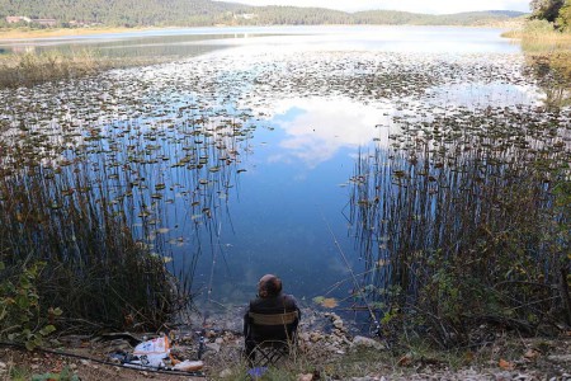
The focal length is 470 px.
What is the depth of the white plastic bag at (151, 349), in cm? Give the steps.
Opposite edges: (133, 351), (170, 351)
True span ≈ 32.2 cm
Span in the image = 170 − 133 = 37 px
Depth = focal length × true span ÷ span in the image = 470 × 32.2 ÷ 37 = 409.0 cm
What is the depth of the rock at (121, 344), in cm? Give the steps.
Opposite edges: (107, 346), (133, 347)
True span ≈ 23.2 cm
Span in the image = √((133 − 107)² + (347 − 346)²) = 26 px
Depth = focal length × true span ÷ span in the image = 470 × 23.2 ÷ 26 = 419.4 cm
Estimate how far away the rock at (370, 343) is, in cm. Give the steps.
Opposite edges: (352, 340), (383, 345)
True span ≈ 29.7 cm
Span in the image = √((383 − 352)² + (345 − 340)²) = 31 px
Depth = focal length × true span ÷ span in the image = 470 × 29.7 ÷ 31 = 450.3 cm
